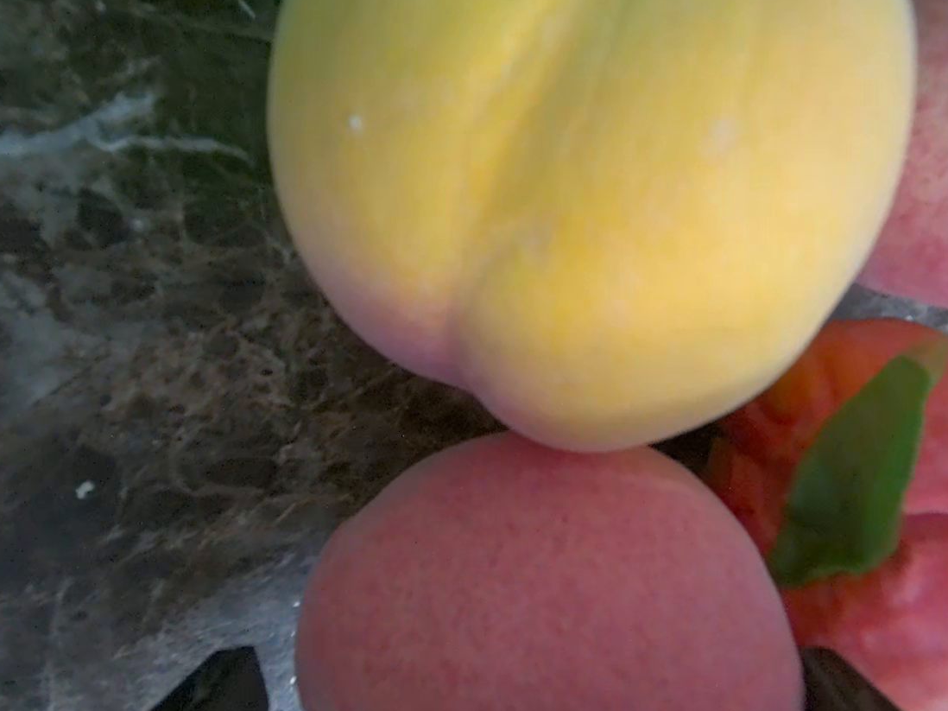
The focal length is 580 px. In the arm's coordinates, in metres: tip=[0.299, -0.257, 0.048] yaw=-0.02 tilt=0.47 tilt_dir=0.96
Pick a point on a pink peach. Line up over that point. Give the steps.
Pink peach: at (547, 638)
Where the gripper would land: (522, 675)
Error right in the image: about -0.004 m
Error up in the image: about 0.020 m
Image right, in the arm's axes = (cos(yaw), sin(yaw)) = (cos(-0.02), sin(-0.02)) = (1.000, -0.020)
Image up, in the arm's axes = (-sin(yaw), cos(yaw)) = (0.020, 1.000)
Move = error right * image right + error up * image up = -0.004 * (1.000, -0.020) + 0.020 * (0.020, 1.000) = (-0.004, 0.020) m
Goal = tip + move = (0.299, -0.257) + (-0.004, 0.020) = (0.295, -0.237) m
Distance to move = sqrt((-0.004)^2 + 0.020^2) = 0.02040 m
Lined up to begin with (within 0.02 m)? 0.02040 >= 0.02, so no
